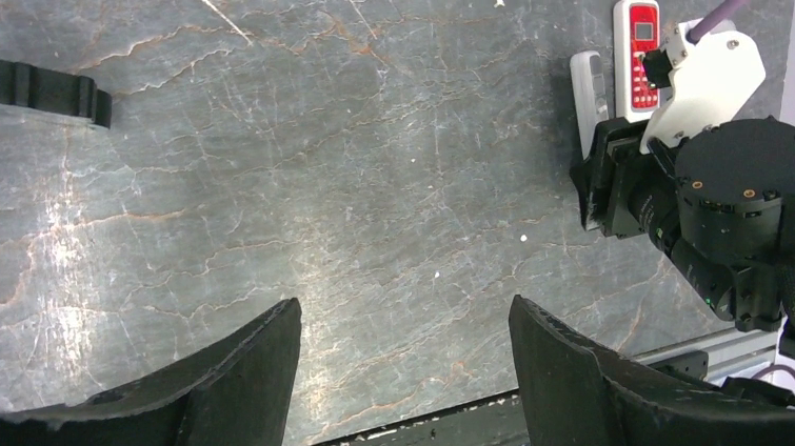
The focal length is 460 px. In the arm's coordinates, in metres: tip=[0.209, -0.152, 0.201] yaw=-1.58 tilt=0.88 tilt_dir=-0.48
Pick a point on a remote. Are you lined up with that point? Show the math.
Remote: at (588, 89)
Where the gripper would land if it went straight down: (277, 252)
Gap right in the picture ≈ 0.291 m
Gap up in the picture ≈ 0.140 m
Picture right, in the arm's axes = (cos(yaw), sin(yaw)) = (cos(-1.58), sin(-1.58)) = (-0.009, -1.000)
Picture up, in the arm's axes = (-sin(yaw), cos(yaw)) = (1.000, -0.009)
Move = gap right × picture right + gap up × picture up = 0.291 × (-0.009, -1.000) + 0.140 × (1.000, -0.009) = (0.137, -0.292) m
Goal = tip + move = (0.209, -0.152) + (0.137, -0.292) = (0.346, -0.444) m
Length of the move = √(0.137² + (-0.292)²) = 0.323 m
Lined up (within 0.02 m)? 0.323 ≥ 0.02, so no
